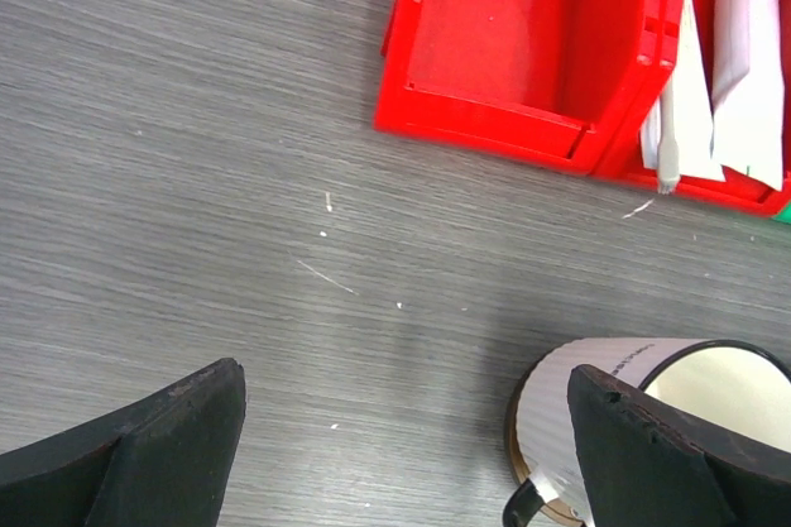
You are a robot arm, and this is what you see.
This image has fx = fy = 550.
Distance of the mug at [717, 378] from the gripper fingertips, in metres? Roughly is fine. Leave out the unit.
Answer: 0.15
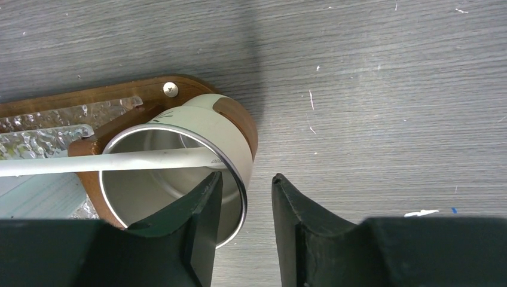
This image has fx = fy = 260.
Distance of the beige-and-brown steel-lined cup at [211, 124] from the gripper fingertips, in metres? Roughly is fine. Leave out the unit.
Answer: 0.04
